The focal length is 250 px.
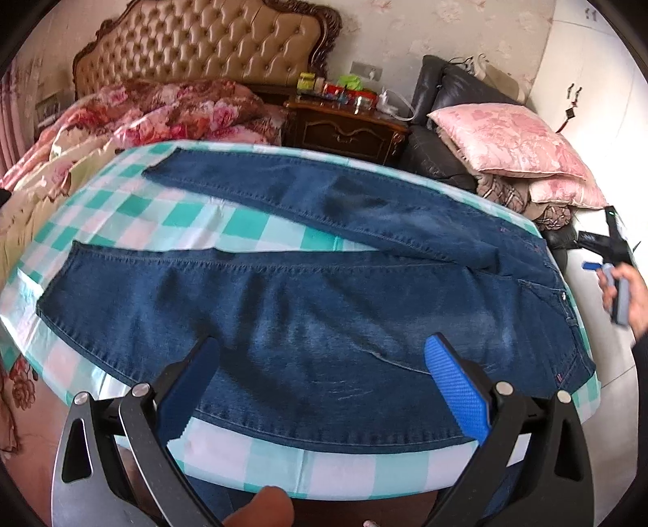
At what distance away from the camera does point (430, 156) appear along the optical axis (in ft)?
2.455

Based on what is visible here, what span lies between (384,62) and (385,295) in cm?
140.9

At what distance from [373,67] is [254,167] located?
3.883 feet

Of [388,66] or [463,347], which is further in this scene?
[388,66]

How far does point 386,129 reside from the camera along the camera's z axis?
0.966 meters

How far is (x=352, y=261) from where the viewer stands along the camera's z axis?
11.91 inches

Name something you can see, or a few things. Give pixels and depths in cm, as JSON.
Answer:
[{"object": "dark nightstand", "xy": [344, 129], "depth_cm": 96.9}, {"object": "teal-and-white checked cloth", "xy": [195, 219], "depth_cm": 33.4}, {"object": "floral quilt", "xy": [162, 113], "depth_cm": 64.3}]

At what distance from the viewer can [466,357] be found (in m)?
0.240

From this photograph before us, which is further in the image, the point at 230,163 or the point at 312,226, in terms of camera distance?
the point at 230,163

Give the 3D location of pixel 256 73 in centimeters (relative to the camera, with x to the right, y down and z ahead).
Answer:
(-36.1, -106.3, 103.1)

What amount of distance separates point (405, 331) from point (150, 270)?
1.005 feet

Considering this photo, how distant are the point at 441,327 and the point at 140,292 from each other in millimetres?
355

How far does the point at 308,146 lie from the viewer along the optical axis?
1.030 meters

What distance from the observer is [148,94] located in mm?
838

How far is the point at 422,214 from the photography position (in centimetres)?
39.5

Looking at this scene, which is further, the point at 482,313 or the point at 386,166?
the point at 386,166

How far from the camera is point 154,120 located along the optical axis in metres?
0.601

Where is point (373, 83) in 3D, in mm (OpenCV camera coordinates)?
(291, -1046, 1117)
